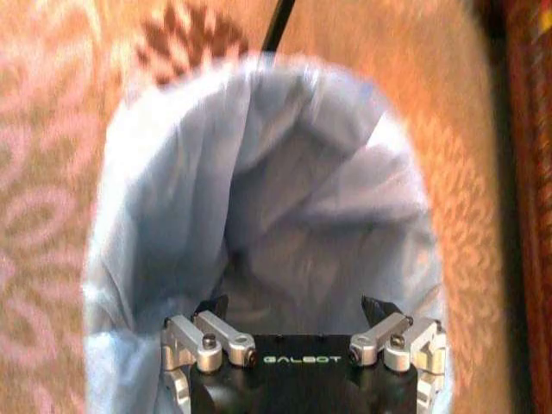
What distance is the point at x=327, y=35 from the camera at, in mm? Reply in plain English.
Maybe 516 mm.
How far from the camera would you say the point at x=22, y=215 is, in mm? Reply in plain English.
Somewhere near 296 mm.
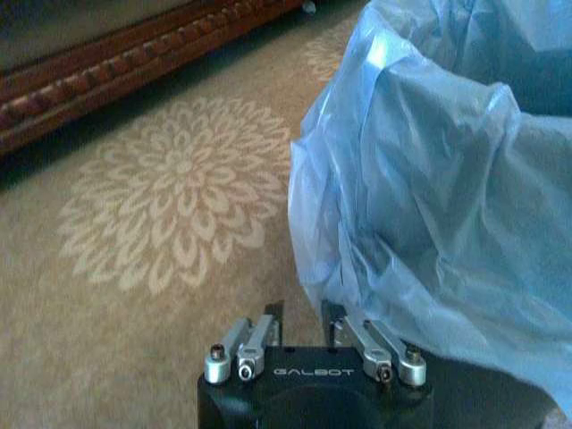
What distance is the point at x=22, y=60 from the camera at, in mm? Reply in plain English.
Maybe 470 mm.
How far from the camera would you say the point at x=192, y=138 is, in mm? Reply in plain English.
Somewhere near 624 mm.
